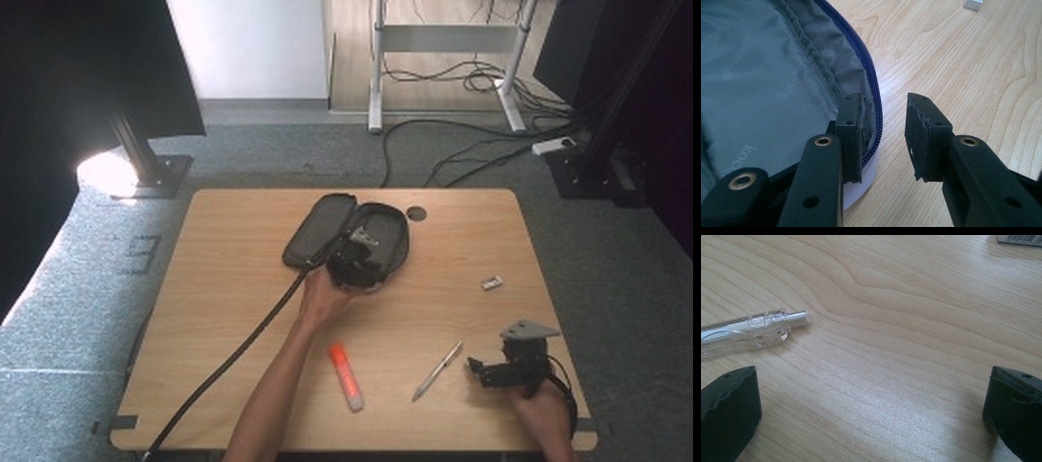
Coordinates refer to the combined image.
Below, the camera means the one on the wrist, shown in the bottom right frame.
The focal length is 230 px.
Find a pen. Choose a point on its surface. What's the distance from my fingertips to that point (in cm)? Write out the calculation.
Where the fingertips would meet: pixel (869, 374), depth ≈ 11.2 cm
Pen: pixel (718, 337), depth ≈ 10.5 cm
Ahead = object depth - fingertip depth = 10.5 - 11.2 = -0.7 cm
Right of the fingertips ≈ -7.0 cm
Down from the fingertips ≈ -1.7 cm
Straight-line distance = sqrt(ahead^2 + right^2 + down^2) = sqrt((-0.7)^2 + (-7.0)^2 + (-1.7)^2) = 7.2 cm
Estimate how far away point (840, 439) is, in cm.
9.2
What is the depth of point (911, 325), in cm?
11.7
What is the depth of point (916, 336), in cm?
11.4
